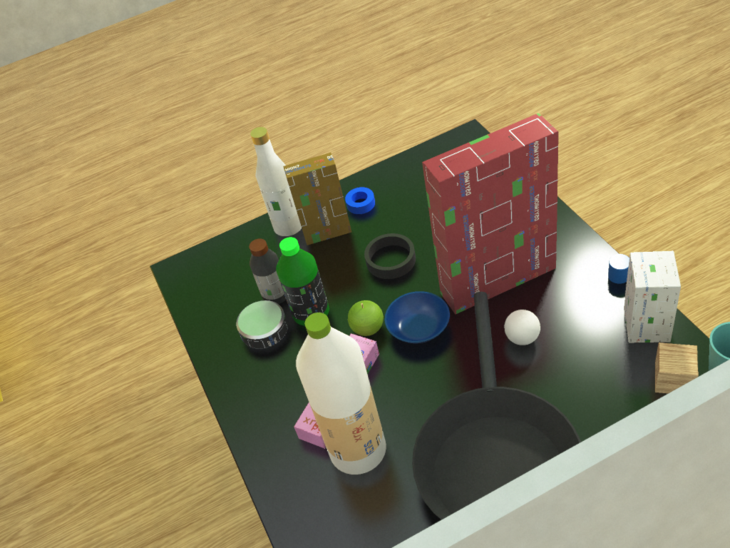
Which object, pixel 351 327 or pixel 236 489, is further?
pixel 236 489

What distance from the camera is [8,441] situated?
2141 millimetres

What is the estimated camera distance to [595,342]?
51.73 inches

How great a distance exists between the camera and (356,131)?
2.779m

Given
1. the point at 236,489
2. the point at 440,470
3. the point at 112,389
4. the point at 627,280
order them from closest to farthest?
the point at 440,470 → the point at 627,280 → the point at 236,489 → the point at 112,389

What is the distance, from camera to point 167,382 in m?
2.187

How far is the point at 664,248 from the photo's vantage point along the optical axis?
7.293 feet

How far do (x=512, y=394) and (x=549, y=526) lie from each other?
0.595m

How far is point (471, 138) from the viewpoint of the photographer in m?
1.698

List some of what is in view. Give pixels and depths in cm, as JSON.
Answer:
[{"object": "box", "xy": [318, 198], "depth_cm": 149.0}, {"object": "bowl", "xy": [417, 317], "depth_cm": 140.1}]

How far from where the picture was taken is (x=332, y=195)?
1.494 m

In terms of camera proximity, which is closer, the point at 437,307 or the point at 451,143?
the point at 437,307

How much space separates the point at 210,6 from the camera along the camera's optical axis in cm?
351.4

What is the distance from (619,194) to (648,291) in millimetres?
1248

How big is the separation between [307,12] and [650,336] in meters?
2.470

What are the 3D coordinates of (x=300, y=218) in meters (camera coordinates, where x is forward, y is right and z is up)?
(1.513, -0.119, 0.102)

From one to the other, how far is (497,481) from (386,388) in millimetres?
239

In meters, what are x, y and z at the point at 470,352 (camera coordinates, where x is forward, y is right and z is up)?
(1.339, 0.173, -0.128)
